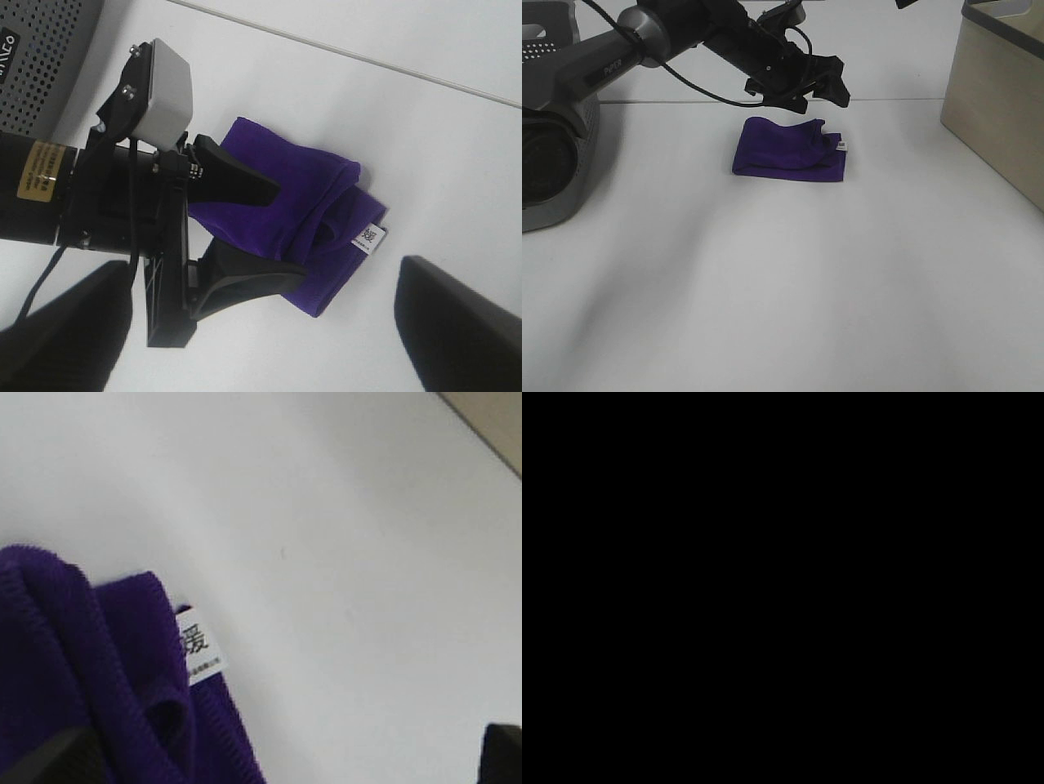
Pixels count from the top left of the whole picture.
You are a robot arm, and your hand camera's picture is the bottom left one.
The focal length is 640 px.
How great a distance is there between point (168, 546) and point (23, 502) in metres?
0.05

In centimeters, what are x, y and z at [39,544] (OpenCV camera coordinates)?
(-7.3, -1.4, 21.4)

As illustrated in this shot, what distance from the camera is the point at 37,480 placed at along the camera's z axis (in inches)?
8.67

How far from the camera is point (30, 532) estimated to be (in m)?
0.21

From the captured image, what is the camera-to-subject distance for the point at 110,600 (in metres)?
0.22

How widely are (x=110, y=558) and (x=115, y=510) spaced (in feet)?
0.06

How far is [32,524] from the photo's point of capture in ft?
0.71

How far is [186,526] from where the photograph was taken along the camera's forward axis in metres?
0.24

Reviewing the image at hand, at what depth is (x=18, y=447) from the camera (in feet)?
0.72

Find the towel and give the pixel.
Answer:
(7, 710)

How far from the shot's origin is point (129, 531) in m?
0.23

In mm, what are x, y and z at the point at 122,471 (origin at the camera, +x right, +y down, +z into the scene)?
(-50, -42, 234)

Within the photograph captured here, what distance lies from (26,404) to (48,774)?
16.5 centimetres

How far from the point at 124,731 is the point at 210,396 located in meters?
0.14

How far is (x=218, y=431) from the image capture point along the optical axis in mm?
262
